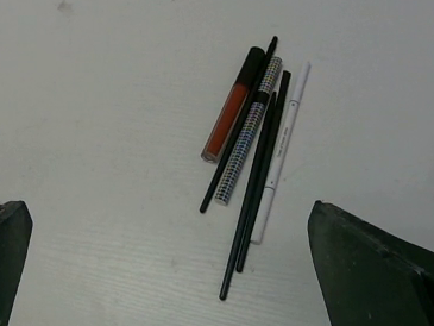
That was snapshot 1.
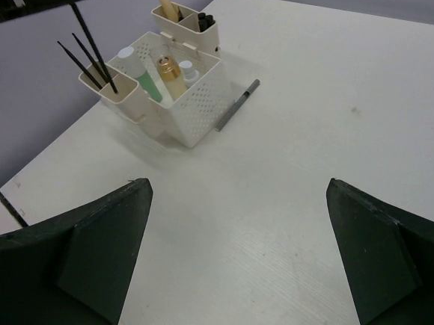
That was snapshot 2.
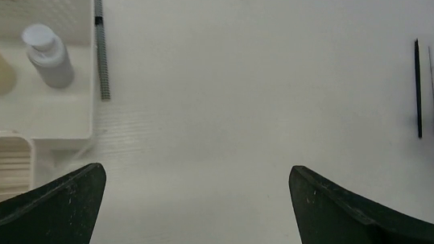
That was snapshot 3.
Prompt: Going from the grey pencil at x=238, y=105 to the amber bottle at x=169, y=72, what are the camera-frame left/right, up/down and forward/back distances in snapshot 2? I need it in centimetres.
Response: left 11.3, then up 4.9, then back 3.9

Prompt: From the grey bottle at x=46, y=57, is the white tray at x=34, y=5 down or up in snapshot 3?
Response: up

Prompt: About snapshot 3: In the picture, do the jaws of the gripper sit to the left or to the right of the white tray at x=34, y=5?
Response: right

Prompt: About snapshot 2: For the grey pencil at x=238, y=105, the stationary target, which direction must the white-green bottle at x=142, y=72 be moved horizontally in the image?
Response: right

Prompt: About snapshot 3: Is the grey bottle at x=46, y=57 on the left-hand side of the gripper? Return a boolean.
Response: True

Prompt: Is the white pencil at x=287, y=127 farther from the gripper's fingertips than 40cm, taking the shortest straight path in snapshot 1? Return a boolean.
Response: False

